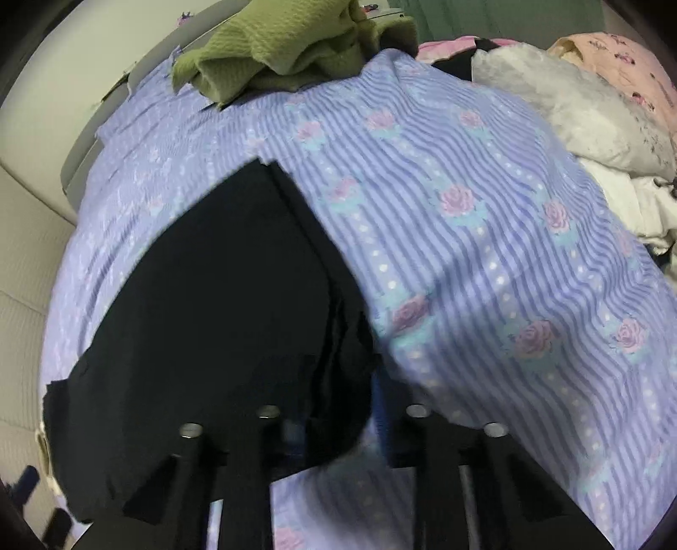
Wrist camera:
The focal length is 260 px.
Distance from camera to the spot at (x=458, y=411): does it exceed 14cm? No.
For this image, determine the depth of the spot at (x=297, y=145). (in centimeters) 17.9cm or so.
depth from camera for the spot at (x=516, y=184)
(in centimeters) Close to 11.0cm.
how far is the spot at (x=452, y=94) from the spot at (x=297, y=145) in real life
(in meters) 0.133m or so.
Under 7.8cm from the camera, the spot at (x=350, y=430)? No.
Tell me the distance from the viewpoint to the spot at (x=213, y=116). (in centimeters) I'd estimate 31.2cm.
